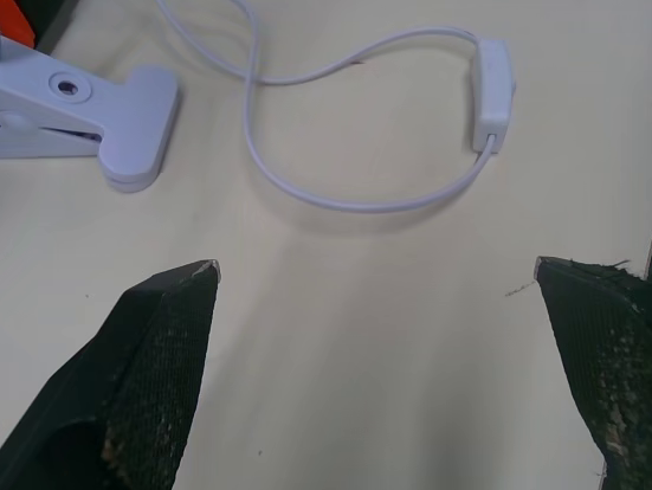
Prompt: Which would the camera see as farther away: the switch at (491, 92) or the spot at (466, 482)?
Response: the switch at (491, 92)

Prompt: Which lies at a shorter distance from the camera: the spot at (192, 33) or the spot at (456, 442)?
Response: the spot at (456, 442)

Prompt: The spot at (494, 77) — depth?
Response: 8.7 inches

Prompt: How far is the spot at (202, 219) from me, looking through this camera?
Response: 8.4 inches

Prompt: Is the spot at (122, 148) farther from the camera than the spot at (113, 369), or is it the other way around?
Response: the spot at (122, 148)

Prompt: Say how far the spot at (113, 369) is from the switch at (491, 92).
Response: 8.2 inches

